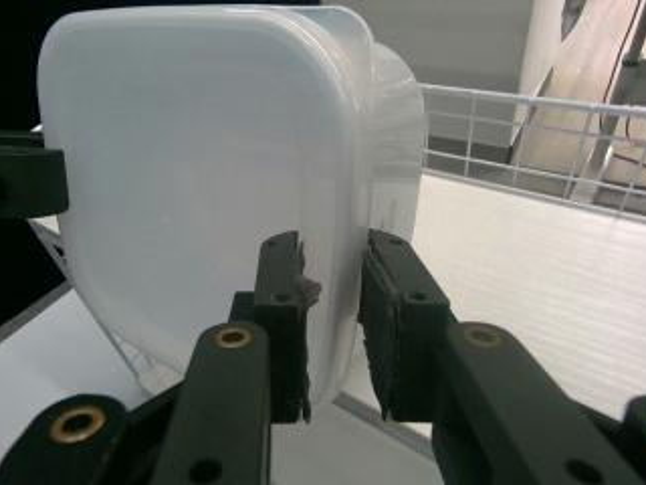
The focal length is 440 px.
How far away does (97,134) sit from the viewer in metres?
0.150

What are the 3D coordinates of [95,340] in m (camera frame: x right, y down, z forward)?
(-0.246, 0.106, 0.458)

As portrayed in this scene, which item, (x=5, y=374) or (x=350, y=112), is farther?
(x=5, y=374)

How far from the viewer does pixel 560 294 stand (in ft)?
0.619

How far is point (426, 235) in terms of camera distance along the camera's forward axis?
224 mm

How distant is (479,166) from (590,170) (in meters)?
0.355

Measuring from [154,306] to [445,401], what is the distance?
12.7cm

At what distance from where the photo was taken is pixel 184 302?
16.1 cm

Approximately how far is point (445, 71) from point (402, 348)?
1.656 meters

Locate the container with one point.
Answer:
(190, 150)

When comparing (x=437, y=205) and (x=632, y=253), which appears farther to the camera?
(x=437, y=205)

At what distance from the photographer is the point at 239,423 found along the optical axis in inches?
2.01

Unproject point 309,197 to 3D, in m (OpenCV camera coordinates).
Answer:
(-0.003, -0.011, 0.104)

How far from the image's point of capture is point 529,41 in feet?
4.596

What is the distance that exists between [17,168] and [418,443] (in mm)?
161

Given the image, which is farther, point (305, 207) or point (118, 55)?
point (118, 55)

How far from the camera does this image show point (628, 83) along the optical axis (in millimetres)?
1361

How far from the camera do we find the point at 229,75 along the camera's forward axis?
4.29 inches
